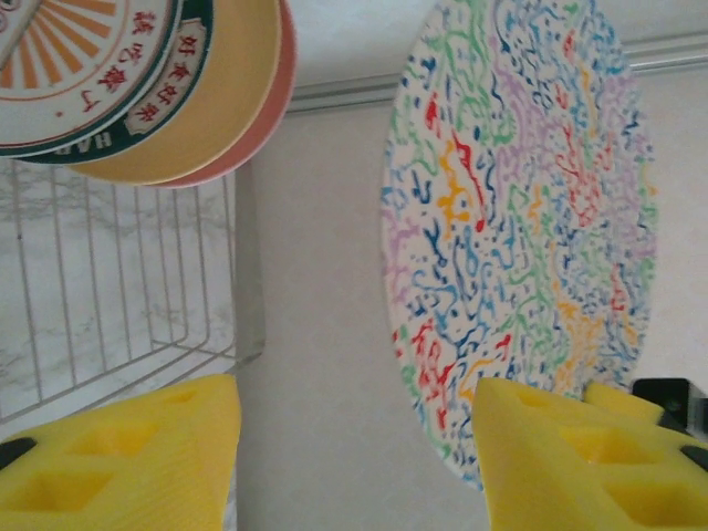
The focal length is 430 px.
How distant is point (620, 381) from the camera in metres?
0.265

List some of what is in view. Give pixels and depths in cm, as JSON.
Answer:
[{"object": "orange-motif plate", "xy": [77, 56], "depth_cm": 22.0}]

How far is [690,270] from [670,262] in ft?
0.082

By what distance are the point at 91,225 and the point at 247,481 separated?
48.4 centimetres

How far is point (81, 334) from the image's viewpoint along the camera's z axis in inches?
14.46

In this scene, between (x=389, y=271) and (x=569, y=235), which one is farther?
(x=569, y=235)

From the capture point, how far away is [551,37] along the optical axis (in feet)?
0.631

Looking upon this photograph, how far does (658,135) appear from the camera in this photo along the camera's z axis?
58.6cm

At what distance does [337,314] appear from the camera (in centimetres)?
66.7

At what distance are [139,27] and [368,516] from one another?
65.9 centimetres

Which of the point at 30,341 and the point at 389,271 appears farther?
the point at 30,341

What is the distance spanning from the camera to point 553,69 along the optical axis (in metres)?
0.196

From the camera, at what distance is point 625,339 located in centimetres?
27.0

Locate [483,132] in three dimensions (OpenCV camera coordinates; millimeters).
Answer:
(50, -50, 163)

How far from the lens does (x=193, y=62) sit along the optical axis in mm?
248

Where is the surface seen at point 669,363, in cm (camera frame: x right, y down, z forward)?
(41.8, 13.2, 56.5)

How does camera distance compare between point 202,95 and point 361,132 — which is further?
point 361,132
